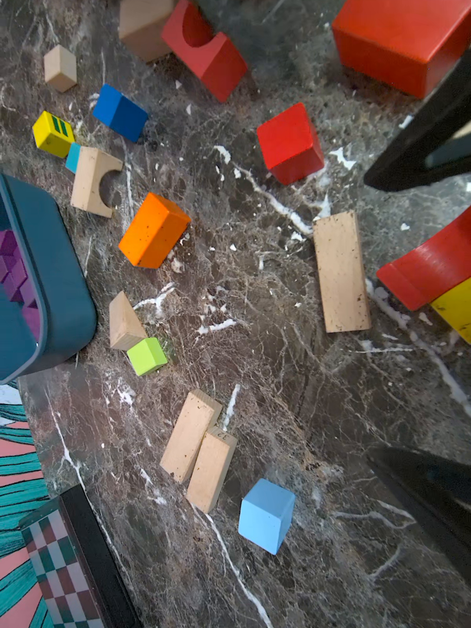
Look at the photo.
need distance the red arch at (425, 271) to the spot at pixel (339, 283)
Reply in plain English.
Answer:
Roughly 4.3cm in a straight line.
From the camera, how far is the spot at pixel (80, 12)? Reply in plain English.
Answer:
30.5cm.
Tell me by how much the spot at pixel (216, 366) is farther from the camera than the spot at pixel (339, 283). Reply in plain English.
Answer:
It's 6.5cm farther away.
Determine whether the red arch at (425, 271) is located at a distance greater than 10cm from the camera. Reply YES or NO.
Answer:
YES
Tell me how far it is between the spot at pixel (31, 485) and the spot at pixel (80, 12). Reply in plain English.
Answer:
Around 64.8cm, point to point.
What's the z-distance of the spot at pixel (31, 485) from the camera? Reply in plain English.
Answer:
It's roughly 41.4cm from the lens.
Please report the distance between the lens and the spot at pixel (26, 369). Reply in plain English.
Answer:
I'd say 28.1cm.
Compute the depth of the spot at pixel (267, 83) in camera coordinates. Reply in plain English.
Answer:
It's about 20.5cm away.
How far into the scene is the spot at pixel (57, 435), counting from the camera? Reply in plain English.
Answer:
About 37.3cm from the camera.
